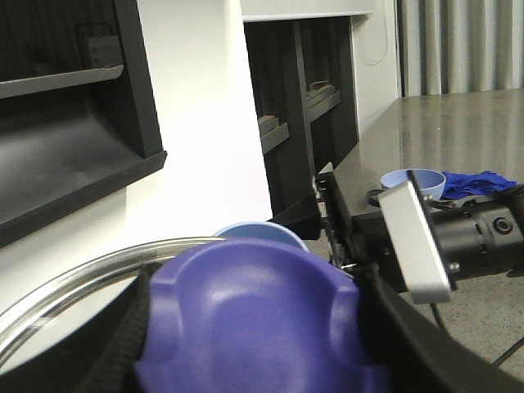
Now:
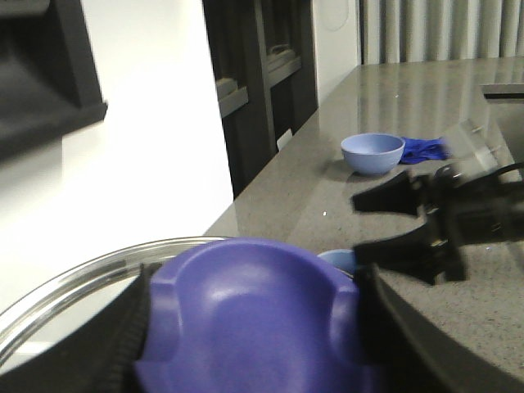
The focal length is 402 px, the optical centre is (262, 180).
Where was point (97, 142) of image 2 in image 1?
[155, 184]
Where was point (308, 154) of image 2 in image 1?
[349, 188]
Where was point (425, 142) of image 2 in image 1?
[468, 177]
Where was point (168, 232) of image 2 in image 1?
hidden
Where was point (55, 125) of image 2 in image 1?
[124, 174]
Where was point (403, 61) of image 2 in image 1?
[445, 93]
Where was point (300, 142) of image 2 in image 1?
[341, 177]
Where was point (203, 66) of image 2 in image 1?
[248, 111]
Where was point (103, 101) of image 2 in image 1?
[163, 150]
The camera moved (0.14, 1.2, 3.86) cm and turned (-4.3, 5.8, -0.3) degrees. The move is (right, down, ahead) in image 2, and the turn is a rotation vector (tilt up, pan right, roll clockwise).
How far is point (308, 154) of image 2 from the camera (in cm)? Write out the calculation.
In image 1: (349, 188)
Lens distortion: small
Corrected for the turn = (349, 188) rotated by (4.3, -5.8, 0.3) degrees = (307, 158)
Parallax in y = 158 - 154 = 4 px, too small to triangulate
Depth: about 116.2 cm
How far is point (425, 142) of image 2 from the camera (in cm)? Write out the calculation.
In image 1: (468, 177)
Lens distortion: small
Corrected for the turn = (468, 177) rotated by (4.3, -5.8, 0.3) degrees = (420, 148)
Parallax in y = 148 - 142 = 6 px, too small to triangulate
Depth: about 106.4 cm
